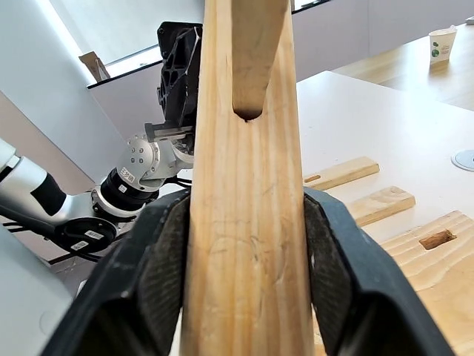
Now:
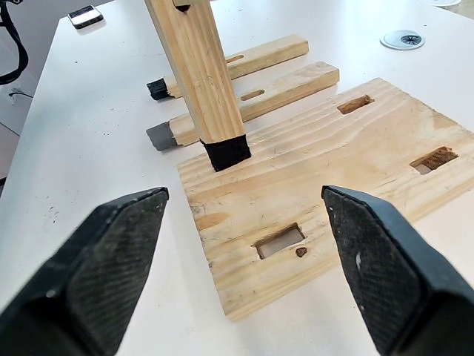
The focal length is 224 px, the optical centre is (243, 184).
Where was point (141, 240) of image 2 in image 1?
on the gripper
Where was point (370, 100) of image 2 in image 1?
[452, 235]
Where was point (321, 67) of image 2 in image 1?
[396, 193]
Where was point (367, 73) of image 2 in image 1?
[444, 198]
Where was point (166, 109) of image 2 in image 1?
hidden
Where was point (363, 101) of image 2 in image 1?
[445, 235]
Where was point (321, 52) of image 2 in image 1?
[393, 172]
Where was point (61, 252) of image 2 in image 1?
on the gripper
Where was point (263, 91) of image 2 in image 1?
hidden
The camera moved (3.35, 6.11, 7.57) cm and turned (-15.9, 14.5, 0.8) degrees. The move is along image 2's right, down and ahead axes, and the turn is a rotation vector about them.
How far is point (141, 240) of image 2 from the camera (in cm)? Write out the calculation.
Match in image 1: it moves with the camera, so can't triangulate
Depth ≈ 7.8 cm
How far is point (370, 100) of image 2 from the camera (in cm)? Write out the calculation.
Match in image 1: (452, 235)
Lens distortion: small
Corrected for the turn = (452, 235) rotated by (15.9, -14.5, -0.8) degrees = (362, 167)
Parallax in y = 167 - 100 = 67 px
Pixels from centre = 167 - 184 = -17 px
Depth = (focal length * move down - pixels from centre * move ahead) / parallax = (224 * 6.11 - (-17) * 7.57) / 67 = (1368.64 - (-128.69)) / 67 = 1497.33 / 67 = 22.3 cm
